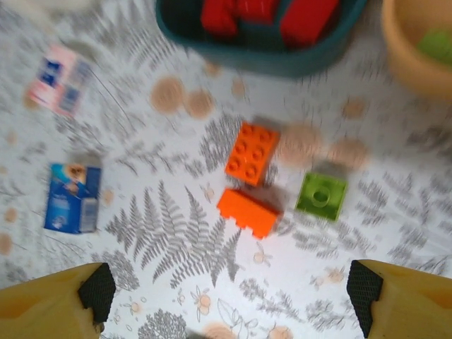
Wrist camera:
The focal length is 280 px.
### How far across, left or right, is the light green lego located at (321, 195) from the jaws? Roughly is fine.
right by 7 cm

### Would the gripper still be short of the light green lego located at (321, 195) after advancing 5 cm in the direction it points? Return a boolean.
true

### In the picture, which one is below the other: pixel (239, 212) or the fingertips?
the fingertips

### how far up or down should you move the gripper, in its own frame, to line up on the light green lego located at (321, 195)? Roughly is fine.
down by 3 cm

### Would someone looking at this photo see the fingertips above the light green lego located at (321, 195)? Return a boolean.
false

